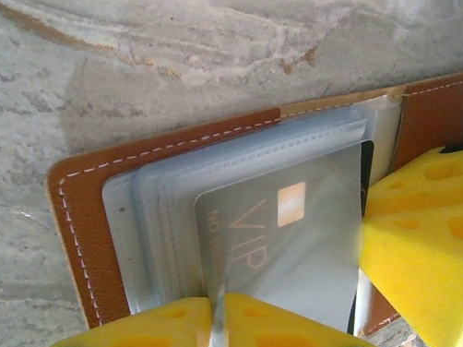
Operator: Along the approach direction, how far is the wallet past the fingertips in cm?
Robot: 4.8
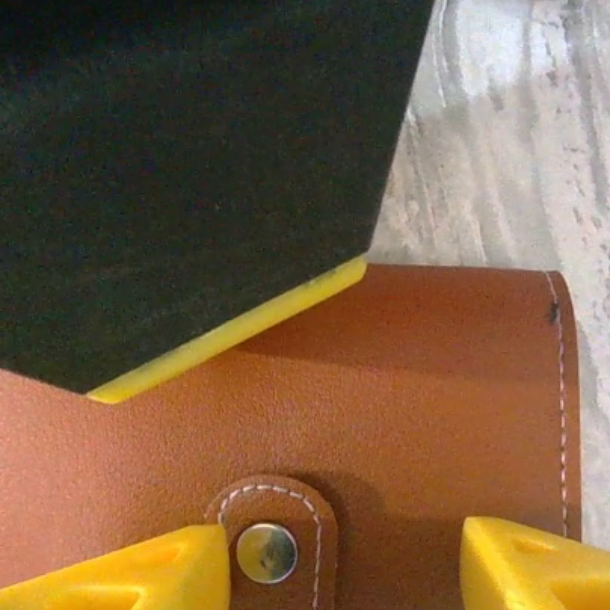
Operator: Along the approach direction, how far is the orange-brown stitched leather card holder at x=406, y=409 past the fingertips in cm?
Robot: 1.2
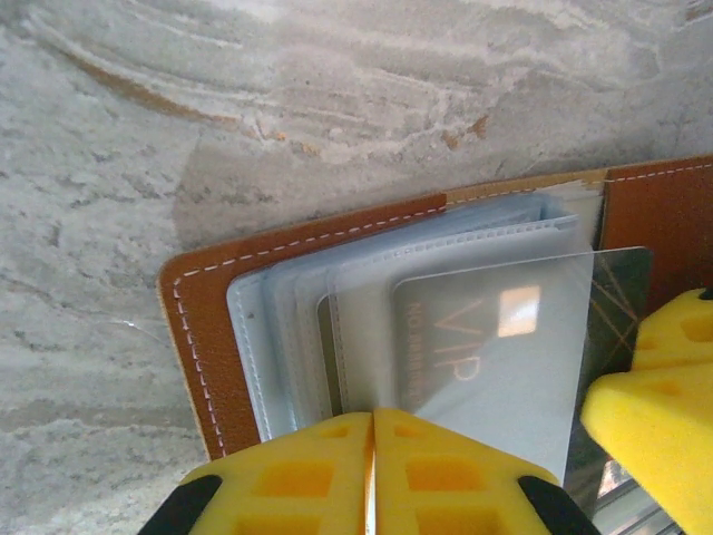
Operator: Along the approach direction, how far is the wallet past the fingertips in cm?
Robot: 3.5
